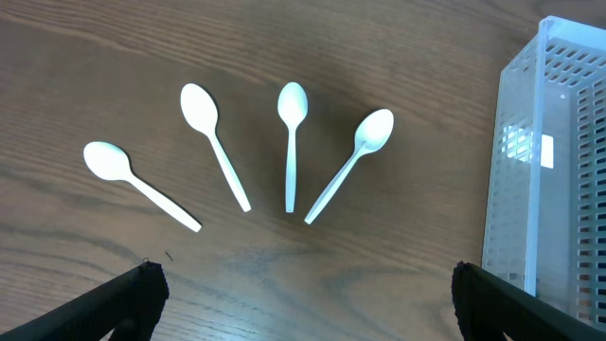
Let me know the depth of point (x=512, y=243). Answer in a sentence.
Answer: Seen from the camera, point (x=512, y=243) lies at a depth of 11.9 in.
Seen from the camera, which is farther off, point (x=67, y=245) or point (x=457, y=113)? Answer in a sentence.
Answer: Between point (x=67, y=245) and point (x=457, y=113), the object deeper in the scene is point (x=457, y=113).
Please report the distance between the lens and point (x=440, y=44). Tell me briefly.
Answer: Looking through the camera, point (x=440, y=44) is about 17.0 in away.
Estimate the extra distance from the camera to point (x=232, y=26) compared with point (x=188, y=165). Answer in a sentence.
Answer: Along the optical axis, point (x=232, y=26) is offset behind point (x=188, y=165) by 2.3 in.
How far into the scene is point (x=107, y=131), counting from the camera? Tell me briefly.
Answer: By my estimate, point (x=107, y=131) is 14.2 in from the camera.
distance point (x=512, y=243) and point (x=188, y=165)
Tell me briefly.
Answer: Between point (x=512, y=243) and point (x=188, y=165), the distance is 14.0 in.
